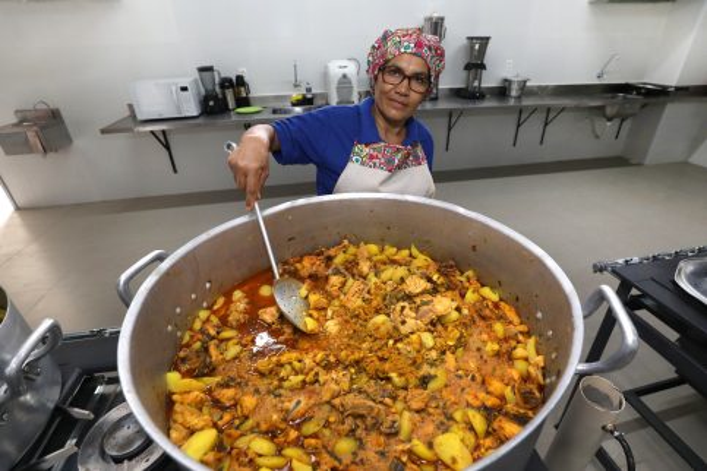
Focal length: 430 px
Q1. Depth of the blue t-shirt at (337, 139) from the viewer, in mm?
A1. 1259 millimeters.

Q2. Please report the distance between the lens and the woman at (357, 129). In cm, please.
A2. 126.5 centimeters.

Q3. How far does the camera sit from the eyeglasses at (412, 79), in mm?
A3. 1130 millimeters.

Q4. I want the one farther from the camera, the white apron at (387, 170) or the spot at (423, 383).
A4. The white apron at (387, 170).

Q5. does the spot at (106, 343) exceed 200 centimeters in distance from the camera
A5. No.

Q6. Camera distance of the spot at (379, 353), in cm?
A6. 88.9 centimeters.

